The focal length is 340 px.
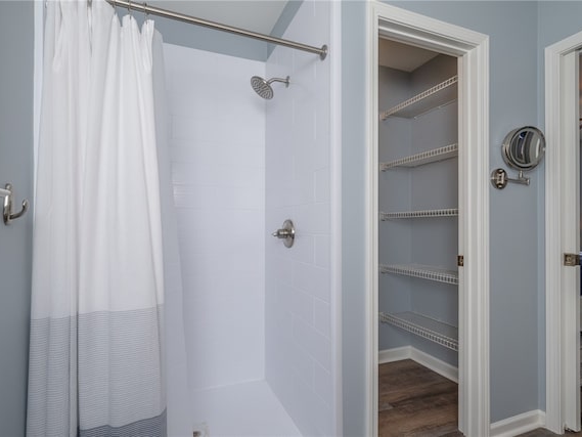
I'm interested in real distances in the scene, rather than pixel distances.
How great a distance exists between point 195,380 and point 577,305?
215cm

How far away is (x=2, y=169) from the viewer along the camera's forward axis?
968 mm

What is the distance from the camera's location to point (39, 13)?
1.10 m

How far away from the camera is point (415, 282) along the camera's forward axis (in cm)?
264

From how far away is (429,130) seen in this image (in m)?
2.56

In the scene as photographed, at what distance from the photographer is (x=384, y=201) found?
2657 millimetres

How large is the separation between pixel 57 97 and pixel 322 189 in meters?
0.97

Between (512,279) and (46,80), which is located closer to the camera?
(46,80)

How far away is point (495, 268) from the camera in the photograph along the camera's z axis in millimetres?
1629

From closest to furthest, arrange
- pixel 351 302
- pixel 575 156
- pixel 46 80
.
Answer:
pixel 46 80
pixel 351 302
pixel 575 156

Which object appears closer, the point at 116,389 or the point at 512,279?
the point at 116,389

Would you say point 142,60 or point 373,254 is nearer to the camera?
point 142,60

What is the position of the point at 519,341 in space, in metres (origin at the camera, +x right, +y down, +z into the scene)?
(1.16, 0.62, 1.69)

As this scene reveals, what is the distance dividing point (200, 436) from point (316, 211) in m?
1.25

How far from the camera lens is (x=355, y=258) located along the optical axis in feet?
4.57

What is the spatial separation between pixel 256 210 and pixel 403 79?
1.70 meters

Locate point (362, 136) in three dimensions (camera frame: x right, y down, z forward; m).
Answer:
(0.30, -0.34, 1.41)

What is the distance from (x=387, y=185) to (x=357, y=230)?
139 centimetres

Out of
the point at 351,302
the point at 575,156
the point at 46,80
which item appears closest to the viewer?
the point at 46,80

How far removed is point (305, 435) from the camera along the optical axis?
1642mm

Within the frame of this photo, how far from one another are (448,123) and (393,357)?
1.82 metres

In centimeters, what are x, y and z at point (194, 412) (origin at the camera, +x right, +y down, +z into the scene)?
(-54, 108, 190)

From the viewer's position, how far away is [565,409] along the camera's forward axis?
169 cm
